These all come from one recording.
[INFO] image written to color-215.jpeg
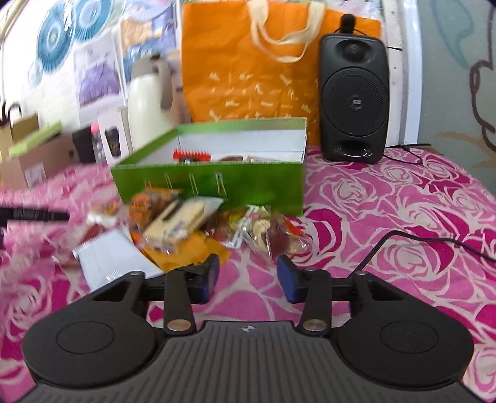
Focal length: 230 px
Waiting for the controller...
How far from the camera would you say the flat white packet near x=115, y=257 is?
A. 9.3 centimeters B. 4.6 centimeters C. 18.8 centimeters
C
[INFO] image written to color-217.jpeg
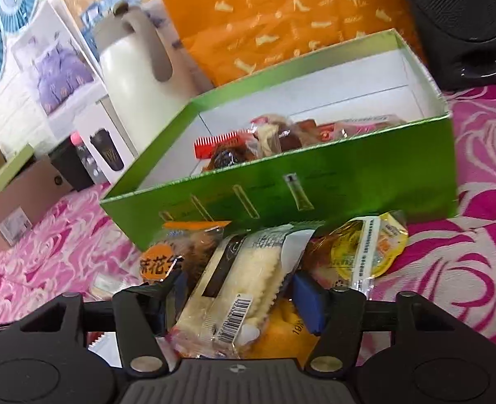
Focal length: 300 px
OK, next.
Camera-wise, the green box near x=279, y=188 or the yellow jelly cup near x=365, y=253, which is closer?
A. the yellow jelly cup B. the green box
A
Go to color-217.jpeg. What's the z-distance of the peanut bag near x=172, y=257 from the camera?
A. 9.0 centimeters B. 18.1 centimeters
B
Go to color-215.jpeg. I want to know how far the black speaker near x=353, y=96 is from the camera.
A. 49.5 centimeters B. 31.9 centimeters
B
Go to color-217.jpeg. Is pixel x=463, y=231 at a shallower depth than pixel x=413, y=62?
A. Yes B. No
A
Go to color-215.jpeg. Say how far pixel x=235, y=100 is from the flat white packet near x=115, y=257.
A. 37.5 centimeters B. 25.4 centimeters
A
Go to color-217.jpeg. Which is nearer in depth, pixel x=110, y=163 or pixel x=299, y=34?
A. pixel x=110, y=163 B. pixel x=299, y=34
B
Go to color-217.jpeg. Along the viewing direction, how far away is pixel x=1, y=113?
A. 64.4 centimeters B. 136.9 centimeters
A
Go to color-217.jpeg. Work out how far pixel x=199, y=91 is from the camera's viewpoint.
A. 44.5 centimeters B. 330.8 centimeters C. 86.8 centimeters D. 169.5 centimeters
A
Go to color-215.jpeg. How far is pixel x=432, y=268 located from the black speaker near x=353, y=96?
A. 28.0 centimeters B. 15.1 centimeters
A
